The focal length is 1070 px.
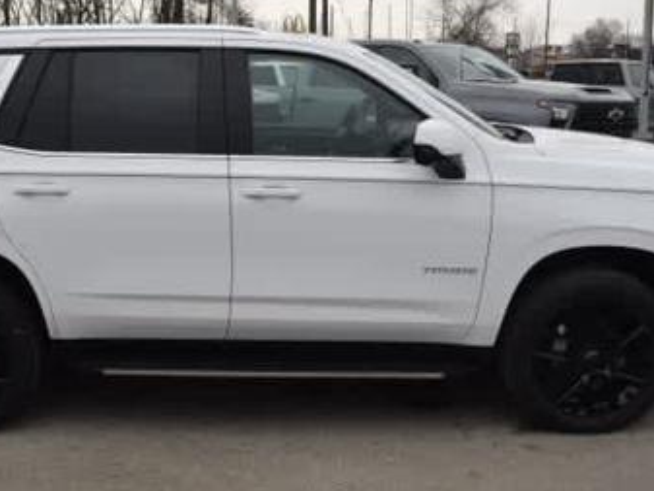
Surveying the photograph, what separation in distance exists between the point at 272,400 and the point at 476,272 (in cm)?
134

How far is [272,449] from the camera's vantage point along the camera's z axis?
4.79 metres

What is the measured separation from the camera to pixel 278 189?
15.4 ft

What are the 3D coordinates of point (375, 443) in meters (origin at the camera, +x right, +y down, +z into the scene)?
(0.22, 0.90, 4.89)

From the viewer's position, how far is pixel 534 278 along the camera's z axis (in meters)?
5.01

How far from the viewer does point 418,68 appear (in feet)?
43.4

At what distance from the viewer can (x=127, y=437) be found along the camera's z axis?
4.90 meters

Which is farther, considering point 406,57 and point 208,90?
point 406,57

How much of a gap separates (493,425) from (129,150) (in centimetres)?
216

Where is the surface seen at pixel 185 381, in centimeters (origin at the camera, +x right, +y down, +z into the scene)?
(-78, 75, 583)

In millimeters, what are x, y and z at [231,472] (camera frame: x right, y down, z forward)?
(-401, 960, 4495)

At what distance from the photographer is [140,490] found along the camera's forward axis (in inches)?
168

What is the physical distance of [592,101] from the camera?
1382 cm

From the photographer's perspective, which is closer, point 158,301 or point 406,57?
point 158,301

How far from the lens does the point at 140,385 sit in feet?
18.9

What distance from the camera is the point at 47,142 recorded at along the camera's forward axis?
4.74 meters

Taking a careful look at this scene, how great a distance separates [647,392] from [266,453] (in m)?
1.78

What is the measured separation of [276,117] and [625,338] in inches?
74.1

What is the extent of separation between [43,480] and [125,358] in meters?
0.73

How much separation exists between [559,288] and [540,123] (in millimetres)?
8502

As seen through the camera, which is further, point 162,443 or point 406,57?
point 406,57
